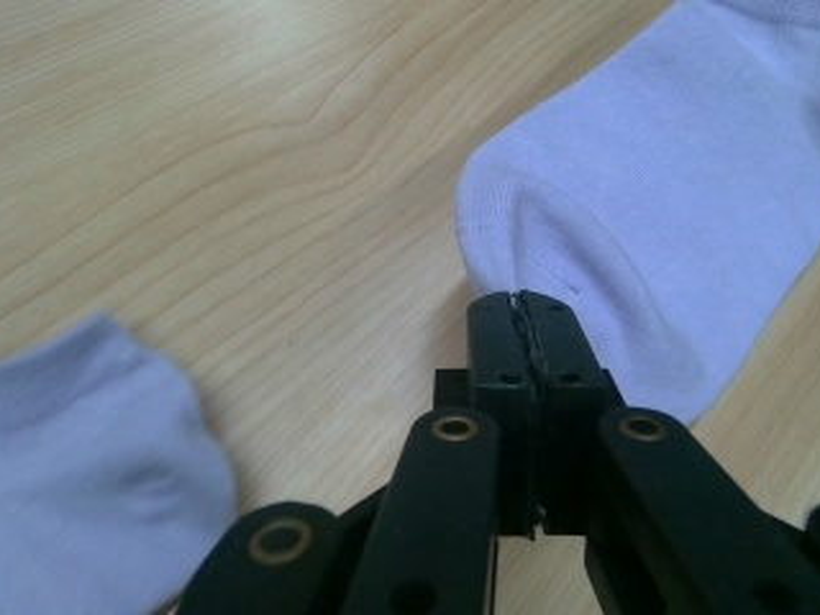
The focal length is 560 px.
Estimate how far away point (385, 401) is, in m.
0.153
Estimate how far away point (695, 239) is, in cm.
13.5
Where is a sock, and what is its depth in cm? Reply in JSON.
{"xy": [657, 198], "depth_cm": 13.6}
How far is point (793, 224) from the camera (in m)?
0.152
